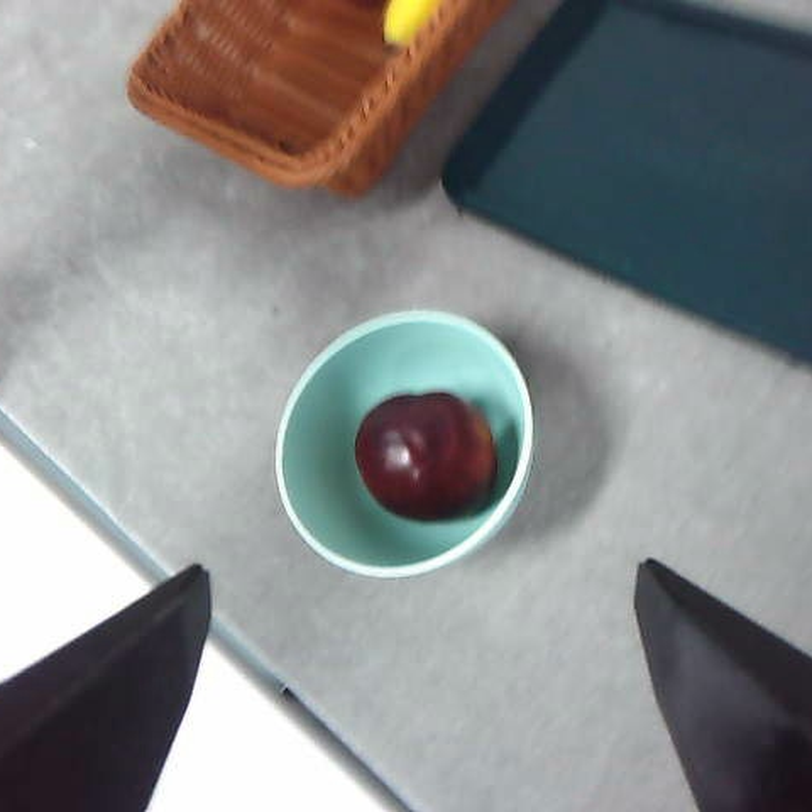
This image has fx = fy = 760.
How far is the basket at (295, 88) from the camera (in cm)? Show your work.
Real size ~ 18.8 cm
Opposite edges: (129, 97), (433, 97)
Size in pixels = 433 - 129 = 304 px
Depth = focal length * real size / size in pixels = 760 * 18.8 / 304 = 47.0 cm
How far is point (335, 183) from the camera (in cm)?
43.2
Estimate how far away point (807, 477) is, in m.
0.318
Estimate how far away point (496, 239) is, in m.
0.412
